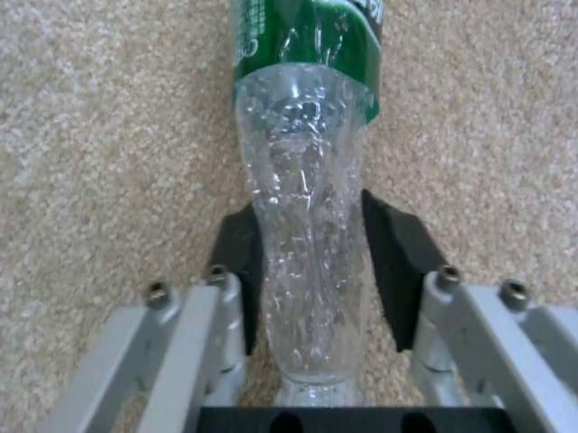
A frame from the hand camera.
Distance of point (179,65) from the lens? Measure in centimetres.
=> Roughly 15.9 centimetres from the viewpoint.
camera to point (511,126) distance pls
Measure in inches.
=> That's 6.8 inches.
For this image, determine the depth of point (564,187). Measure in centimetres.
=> Somewhere near 17.1 centimetres.
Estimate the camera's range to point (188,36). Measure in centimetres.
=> Somewhere near 16.1 centimetres.
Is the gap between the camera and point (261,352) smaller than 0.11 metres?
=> No.
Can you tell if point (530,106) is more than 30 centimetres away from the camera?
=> No.
